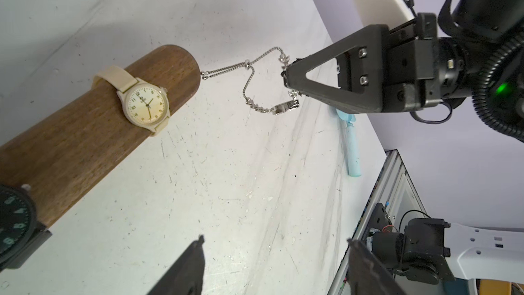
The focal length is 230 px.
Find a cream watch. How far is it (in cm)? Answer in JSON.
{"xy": [144, 104], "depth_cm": 17.6}
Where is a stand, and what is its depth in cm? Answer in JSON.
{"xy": [77, 131], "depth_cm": 14.9}
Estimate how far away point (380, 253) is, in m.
0.430
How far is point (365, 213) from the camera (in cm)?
50.9
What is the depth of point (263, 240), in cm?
31.9
